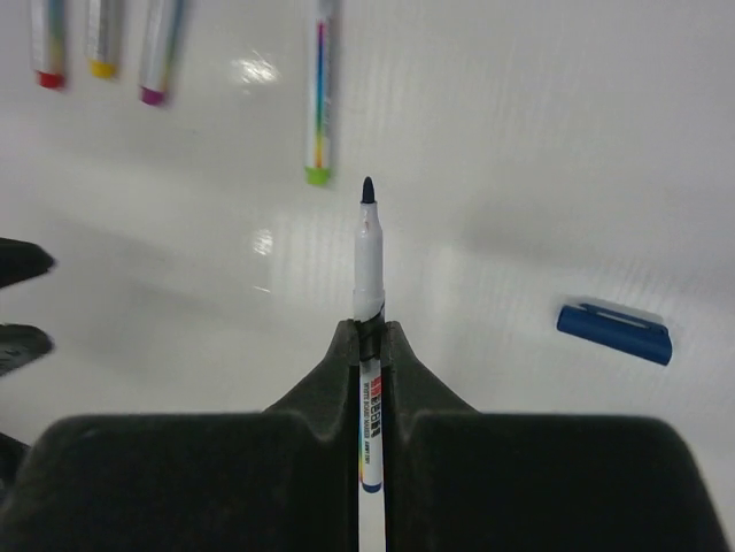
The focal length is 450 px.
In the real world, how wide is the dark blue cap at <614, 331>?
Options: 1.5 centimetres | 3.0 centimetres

1.5 centimetres

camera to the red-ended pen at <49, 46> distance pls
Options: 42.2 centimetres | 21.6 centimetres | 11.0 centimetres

21.6 centimetres

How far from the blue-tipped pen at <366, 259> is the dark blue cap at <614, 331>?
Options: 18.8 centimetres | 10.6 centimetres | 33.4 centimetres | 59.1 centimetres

10.6 centimetres

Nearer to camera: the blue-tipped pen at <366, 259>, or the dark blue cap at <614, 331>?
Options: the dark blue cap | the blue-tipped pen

the blue-tipped pen

